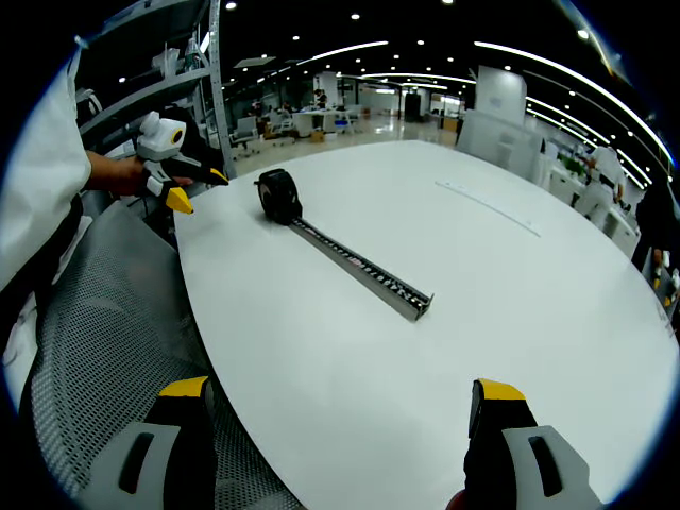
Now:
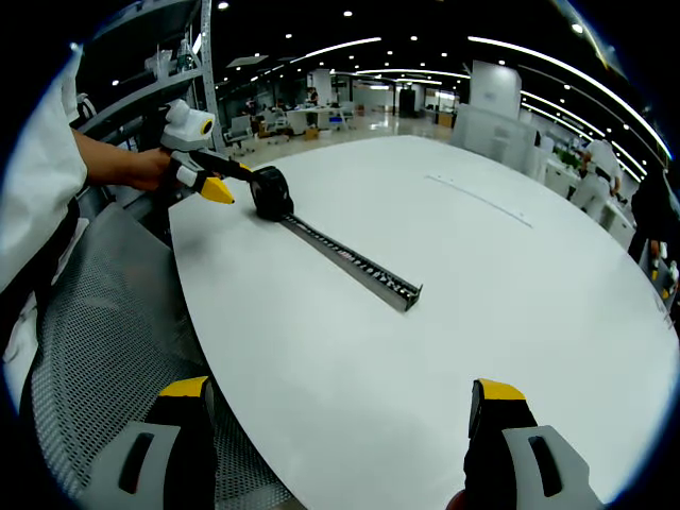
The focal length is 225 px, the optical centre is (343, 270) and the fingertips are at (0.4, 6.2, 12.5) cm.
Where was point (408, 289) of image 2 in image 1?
[419, 297]
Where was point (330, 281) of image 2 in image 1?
[339, 286]
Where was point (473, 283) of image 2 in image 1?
[481, 291]
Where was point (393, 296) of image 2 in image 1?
[404, 305]
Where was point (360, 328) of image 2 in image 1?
[370, 336]
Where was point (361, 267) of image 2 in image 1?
[372, 274]
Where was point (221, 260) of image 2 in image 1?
[227, 262]
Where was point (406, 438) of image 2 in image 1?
[406, 440]
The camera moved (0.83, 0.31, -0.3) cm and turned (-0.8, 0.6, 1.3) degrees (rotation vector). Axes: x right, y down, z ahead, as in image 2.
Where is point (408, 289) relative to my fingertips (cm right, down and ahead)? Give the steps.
Same point in image 1: (419, 297)
Lens distortion: small
Without the rotation = (419, 297) rotated by (0.8, -0.6, -1.3) degrees = (417, 292)
Shift in x = 417 − 408 = 9 px, too small to triangulate
Estimated depth ≈ 22.5 cm
Right of the camera = (x − centre x) × depth / focal length = (408 − 343) × 22.5 / 225 = 6.5 cm
Down from the camera = (y − centre y) × depth / focal length = (289 − 270) × 22.5 / 225 = 1.9 cm
From the fingertips = (right, down, depth) − fingertips = (6.5, 1.9, 22.5) − (0.4, 6.2, 12.5) = (6.1, -4.3, 10.0) cm
Would the fingertips close on that exact spot? no
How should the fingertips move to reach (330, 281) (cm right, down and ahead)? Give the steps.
Same point in image 1: (339, 286)
Lens distortion: small
Without the rotation = (339, 286) rotated by (0.8, -0.6, -1.3) degrees = (337, 283)
Shift in x = 337 − 330 = 7 px, too small to triangulate
Estimated depth ≈ 25.3 cm
Right of the camera = (x − centre x) × depth / focal length = (330 − 343) × 25.3 / 225 = -1.5 cm
Down from the camera = (y − centre y) × depth / focal length = (281 − 270) × 25.3 / 225 = 1.2 cm
From the fingertips = (right, down, depth) − fingertips = (-1.5, 1.2, 25.3) − (0.4, 6.2, 12.5) = (-1.9, -5.0, 12.8) cm
Would the fingertips close on that exact spot? no
